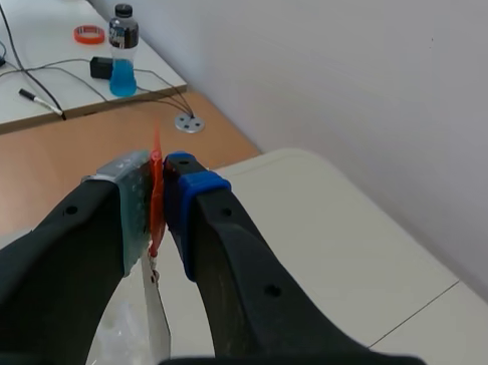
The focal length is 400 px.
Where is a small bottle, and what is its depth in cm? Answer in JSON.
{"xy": [125, 28], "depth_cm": 89.0}
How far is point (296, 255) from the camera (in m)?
0.45
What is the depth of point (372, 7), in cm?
59.7
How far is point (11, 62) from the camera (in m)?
1.05
